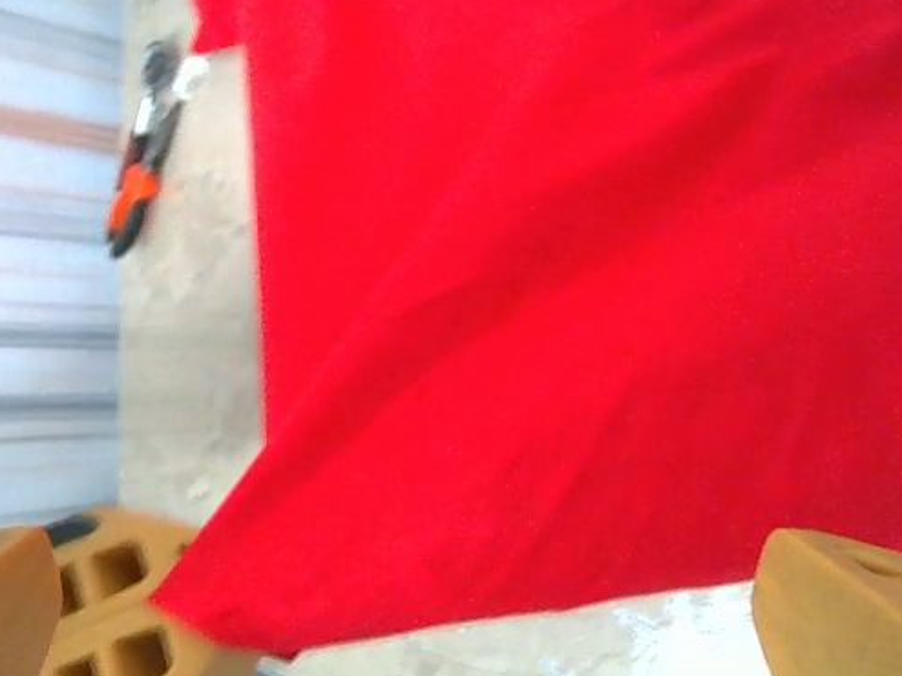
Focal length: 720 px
| jaw tip to the red cloth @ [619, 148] distance | 19 centimetres |
